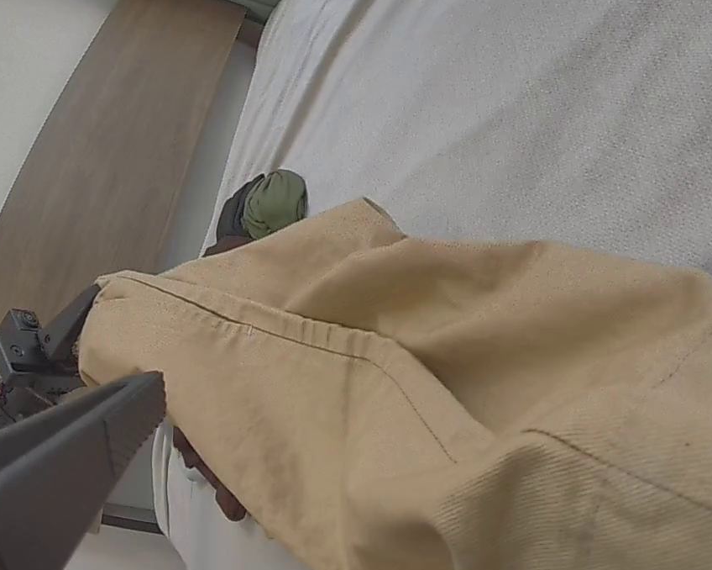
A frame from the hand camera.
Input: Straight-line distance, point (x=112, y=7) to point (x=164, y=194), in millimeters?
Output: Around 702 millimeters
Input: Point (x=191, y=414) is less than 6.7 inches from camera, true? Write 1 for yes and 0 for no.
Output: 0
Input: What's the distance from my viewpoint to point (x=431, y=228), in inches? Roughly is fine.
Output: Around 12 inches
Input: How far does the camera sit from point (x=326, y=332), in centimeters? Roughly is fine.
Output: Around 20 centimeters
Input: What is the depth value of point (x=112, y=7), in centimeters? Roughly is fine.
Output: Around 108 centimeters
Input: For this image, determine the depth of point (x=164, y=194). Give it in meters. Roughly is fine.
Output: Around 1.02 meters
